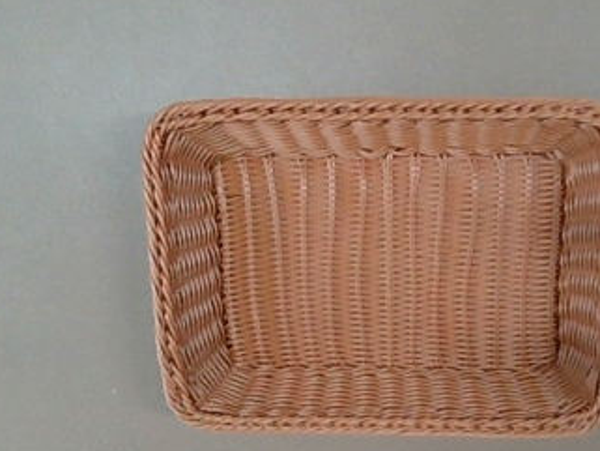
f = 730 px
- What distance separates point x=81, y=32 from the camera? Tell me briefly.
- Roughly 609 mm from the viewpoint.
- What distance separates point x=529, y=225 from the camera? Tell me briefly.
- Roughly 560 mm from the viewpoint.
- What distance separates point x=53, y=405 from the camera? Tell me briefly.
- Roughly 644 mm from the viewpoint.
